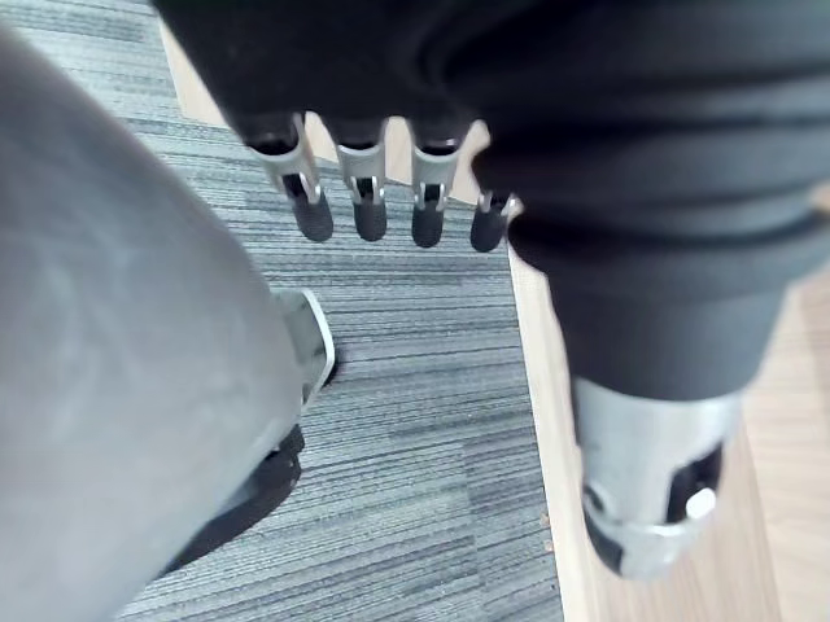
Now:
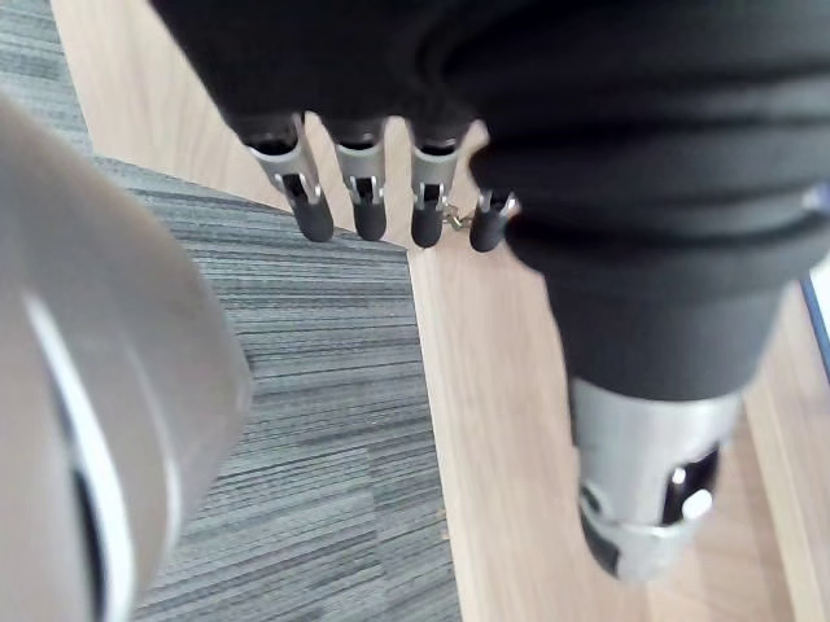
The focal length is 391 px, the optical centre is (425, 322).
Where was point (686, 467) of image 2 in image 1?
on the gripper
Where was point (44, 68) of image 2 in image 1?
[128, 30]
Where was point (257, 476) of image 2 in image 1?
[348, 468]
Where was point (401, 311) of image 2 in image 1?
[497, 290]
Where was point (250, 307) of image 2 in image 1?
[340, 285]
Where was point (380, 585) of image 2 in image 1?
[477, 596]
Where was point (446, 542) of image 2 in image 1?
[550, 554]
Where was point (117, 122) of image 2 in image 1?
hidden
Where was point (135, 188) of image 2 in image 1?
[221, 156]
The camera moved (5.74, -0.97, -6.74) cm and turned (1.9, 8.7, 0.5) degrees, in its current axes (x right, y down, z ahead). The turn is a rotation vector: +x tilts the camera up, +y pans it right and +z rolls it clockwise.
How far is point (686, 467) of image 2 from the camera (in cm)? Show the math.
Same point in image 1: it moves with the camera, so can't triangulate
Estimated depth ≈ 5.2 cm
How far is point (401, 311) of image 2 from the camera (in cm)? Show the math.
Same point in image 1: (497, 290)
Lens distortion: small
With the camera's turn undone = (497, 290) rotated by (-1.9, -8.7, -0.5) degrees = (437, 303)
Disparity in x = 437 - 401 = 36 px
Pixels from centre = 437 - 425 = 12 px
Depth = (focal length * move right - pixels from centre * move ahead) / disparity = (391 * 5.74 - 12 * (-6.74)) / 36 = (2244.34 - (-80.88)) / 36 = 2325.22 / 36 = 64.6 cm
